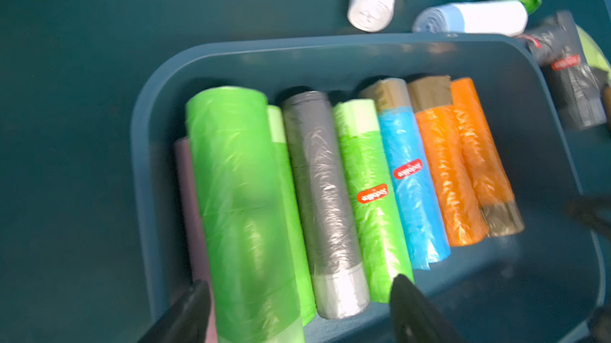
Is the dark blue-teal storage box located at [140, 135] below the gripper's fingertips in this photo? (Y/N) N
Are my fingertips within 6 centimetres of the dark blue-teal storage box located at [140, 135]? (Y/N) N
